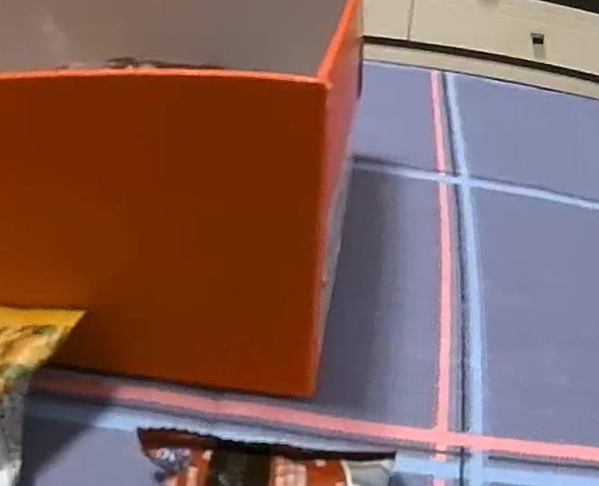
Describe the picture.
An open orange box stands on a blue-grey cloth with pink and light blue stripes, with parts of shiny packets in front of it and pale drawers in the background.
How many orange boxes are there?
There is one orange box.
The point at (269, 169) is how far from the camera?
approx. 15.7cm
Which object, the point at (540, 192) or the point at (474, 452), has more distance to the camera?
the point at (540, 192)
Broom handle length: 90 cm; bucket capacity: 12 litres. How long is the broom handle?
90 cm
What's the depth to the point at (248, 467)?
approx. 13.1cm
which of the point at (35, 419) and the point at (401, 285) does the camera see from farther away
the point at (401, 285)
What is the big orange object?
An open box
